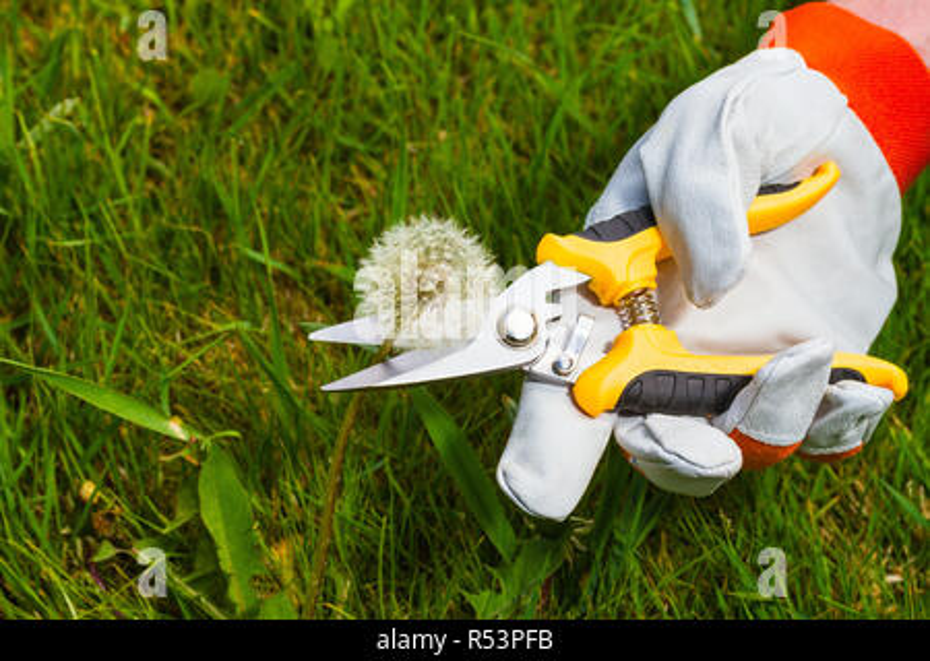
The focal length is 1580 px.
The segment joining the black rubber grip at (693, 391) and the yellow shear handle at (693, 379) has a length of 0.4 centimeters.
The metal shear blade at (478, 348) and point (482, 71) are 25.1 centimeters apart.
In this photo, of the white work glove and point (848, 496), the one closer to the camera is the white work glove.
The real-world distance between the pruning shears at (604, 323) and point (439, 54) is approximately 26.2 centimeters.
